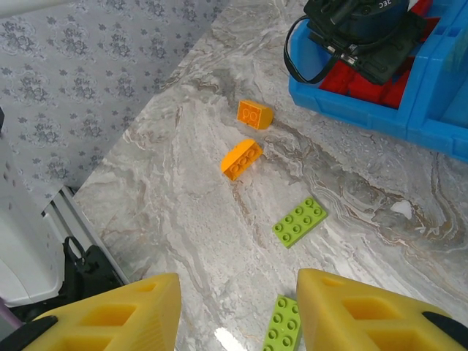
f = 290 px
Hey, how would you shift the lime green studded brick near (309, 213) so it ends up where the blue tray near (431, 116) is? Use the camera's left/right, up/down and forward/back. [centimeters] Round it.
right 11 centimetres, then up 11 centimetres, then back 5 centimetres
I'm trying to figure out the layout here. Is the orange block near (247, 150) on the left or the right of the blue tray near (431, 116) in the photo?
left
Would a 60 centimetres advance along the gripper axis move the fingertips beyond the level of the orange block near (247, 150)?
yep
